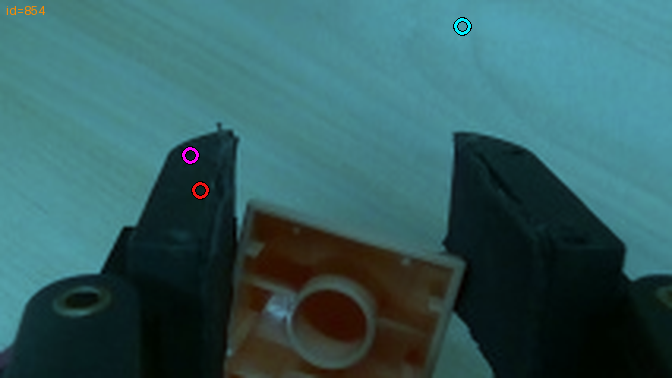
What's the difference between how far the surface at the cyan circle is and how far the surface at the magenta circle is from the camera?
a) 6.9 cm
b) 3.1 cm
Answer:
a) 6.9 cm
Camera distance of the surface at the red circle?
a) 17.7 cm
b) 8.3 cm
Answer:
b) 8.3 cm
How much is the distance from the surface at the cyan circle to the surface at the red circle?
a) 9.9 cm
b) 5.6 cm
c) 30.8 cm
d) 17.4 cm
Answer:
a) 9.9 cm
